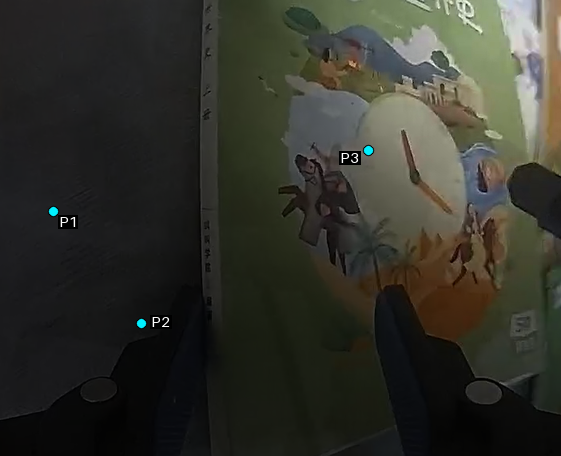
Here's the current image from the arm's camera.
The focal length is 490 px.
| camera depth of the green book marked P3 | 16 cm |
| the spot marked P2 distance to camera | 12 cm |
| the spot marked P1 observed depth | 11 cm |
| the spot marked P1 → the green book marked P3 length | 10 cm |
